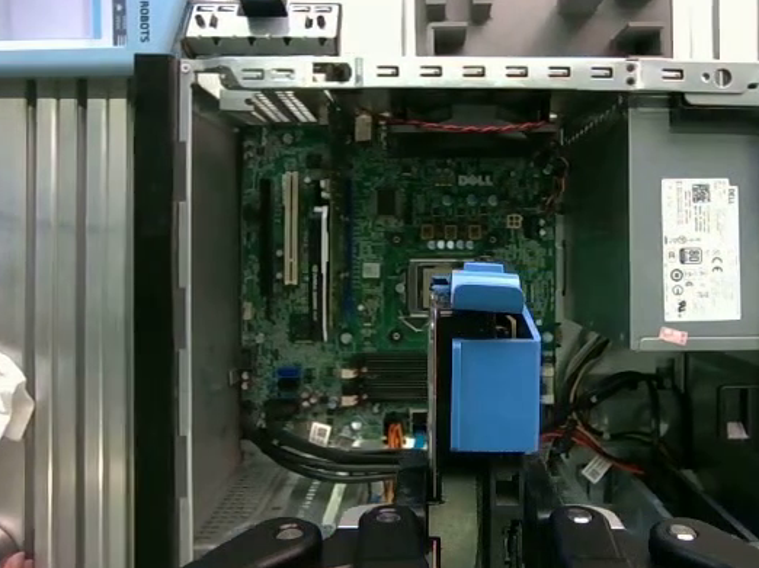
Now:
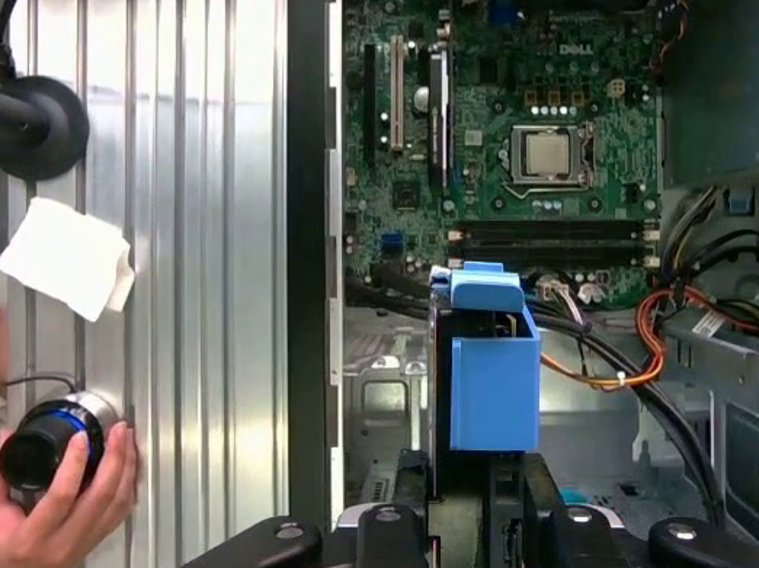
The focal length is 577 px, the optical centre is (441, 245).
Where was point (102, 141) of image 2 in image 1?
[1, 267]
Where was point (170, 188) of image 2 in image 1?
[72, 315]
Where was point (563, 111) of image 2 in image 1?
[459, 245]
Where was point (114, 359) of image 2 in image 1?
[13, 486]
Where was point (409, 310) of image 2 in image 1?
[293, 465]
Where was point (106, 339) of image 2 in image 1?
[5, 467]
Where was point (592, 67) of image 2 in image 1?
[490, 200]
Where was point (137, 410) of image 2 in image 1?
[36, 538]
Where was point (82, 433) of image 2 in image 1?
out of view
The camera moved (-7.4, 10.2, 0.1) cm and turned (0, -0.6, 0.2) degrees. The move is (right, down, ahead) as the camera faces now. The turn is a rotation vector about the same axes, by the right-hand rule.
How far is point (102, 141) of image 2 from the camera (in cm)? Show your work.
Same point in image 1: (1, 267)
Lens distortion: small
Corrected for the turn = (1, 267) rotated by (0, 0.6, -0.2) degrees = (11, 268)
Disparity in y = 268 - 141 = 127 px
Pixels from centre = 268 - 245 = 23 px
Depth = (focal length × move down - pixels from centre × move ahead) / disparity = (577 × 10.2 - 23 × 0.1) / 127 = (5885.4 - 2.3) / 127 = 5883.1 / 127 = 46.3 cm
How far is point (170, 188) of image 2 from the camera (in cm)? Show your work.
Same point in image 1: (72, 315)
Lens distortion: small
Corrected for the turn = (72, 315) rotated by (0, 0.6, -0.2) degrees = (81, 316)
Disparity in y = 316 - 188 = 128 px
Pixels from centre = 316 - 245 = 71 px
Depth = (focal length × move down - pixels from centre × move ahead) / disparity = (577 × 10.2 - 71 × 0.1) / 128 = (5885.4 - 7.1) / 128 = 5878.3 / 128 = 45.9 cm
